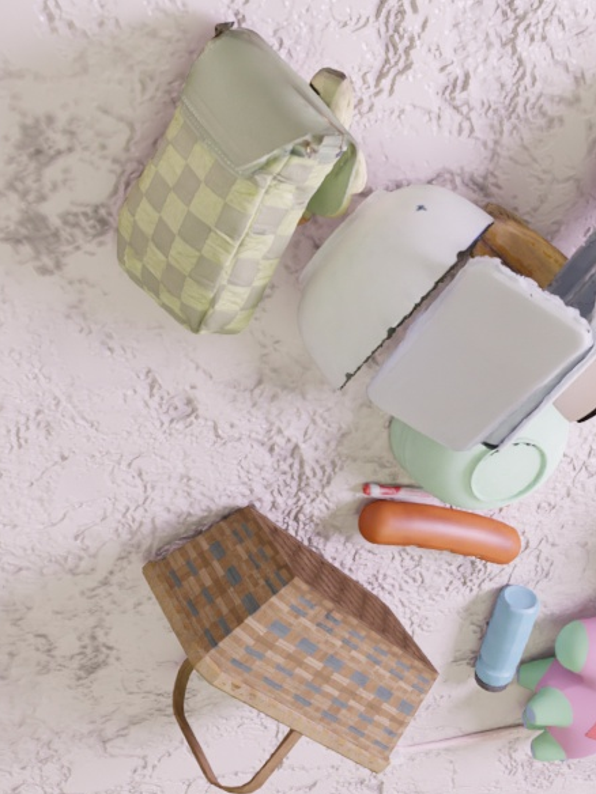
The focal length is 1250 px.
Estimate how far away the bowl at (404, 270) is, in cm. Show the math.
Opposite edges: (462, 196), (312, 358)
True size ≈ 14.6 cm
Apparent size = sqrt((462 - 312)^2 + (358 - 196)^2) = 221 px
Depth = focal length * true size / apparent size = 1250 * 14.6 / 221 = 82.6 cm
